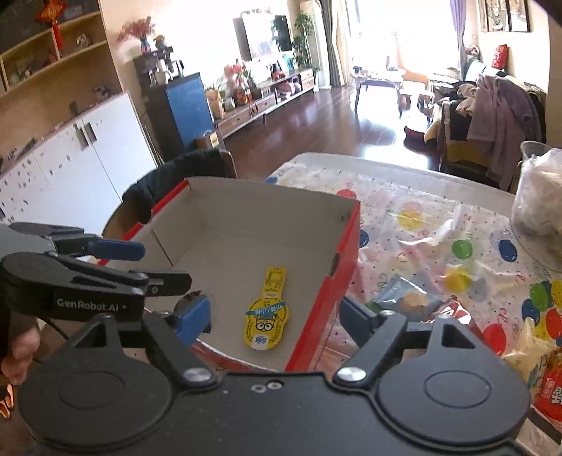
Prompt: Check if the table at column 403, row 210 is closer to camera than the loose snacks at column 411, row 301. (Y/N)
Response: N

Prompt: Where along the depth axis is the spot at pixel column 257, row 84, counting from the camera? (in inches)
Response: roughly 115.9 in

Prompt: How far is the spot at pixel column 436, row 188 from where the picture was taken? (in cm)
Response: roughly 45.3 cm

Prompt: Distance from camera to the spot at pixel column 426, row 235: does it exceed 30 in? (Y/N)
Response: N

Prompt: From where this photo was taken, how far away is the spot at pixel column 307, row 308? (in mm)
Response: roughly 318 mm

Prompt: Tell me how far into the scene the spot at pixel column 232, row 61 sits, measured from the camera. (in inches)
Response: roughly 102.9 in

